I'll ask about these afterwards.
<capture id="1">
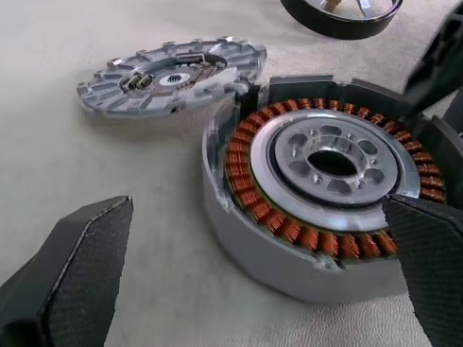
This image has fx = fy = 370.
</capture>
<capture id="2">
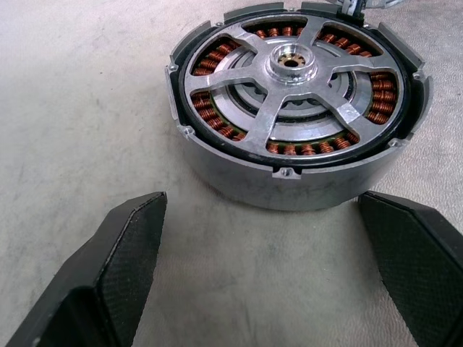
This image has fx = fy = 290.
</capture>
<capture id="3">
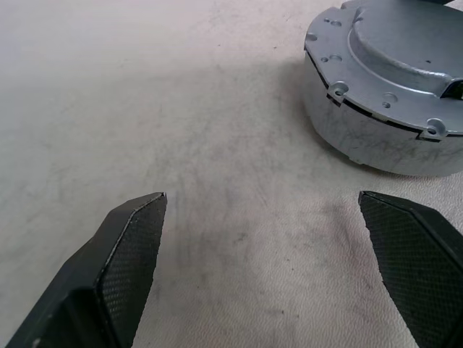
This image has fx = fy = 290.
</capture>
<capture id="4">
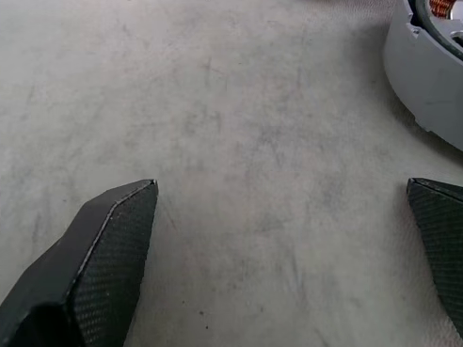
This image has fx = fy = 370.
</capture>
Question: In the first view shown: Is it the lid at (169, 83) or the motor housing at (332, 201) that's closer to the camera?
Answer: The motor housing.

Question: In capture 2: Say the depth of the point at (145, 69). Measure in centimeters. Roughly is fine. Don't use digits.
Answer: Thirteen centimetres.

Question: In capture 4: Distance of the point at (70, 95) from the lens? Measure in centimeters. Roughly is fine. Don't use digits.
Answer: Twelve centimetres.

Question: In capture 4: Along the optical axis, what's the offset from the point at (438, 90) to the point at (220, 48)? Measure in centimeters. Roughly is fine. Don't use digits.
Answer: Four centimetres.

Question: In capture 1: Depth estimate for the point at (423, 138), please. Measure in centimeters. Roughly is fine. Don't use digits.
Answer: Thirteen centimetres.

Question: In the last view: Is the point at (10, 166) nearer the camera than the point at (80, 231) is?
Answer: No.

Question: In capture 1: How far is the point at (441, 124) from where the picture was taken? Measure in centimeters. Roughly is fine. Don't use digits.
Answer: Twelve centimetres.

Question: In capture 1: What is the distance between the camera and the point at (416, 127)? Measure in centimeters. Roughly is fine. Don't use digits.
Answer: Thirteen centimetres.

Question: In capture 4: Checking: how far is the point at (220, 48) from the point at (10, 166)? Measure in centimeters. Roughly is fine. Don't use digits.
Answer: Seven centimetres.

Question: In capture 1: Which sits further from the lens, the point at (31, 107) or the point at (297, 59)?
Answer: The point at (297, 59).

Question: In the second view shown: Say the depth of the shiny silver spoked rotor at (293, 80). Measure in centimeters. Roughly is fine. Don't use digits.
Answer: Nine centimetres.

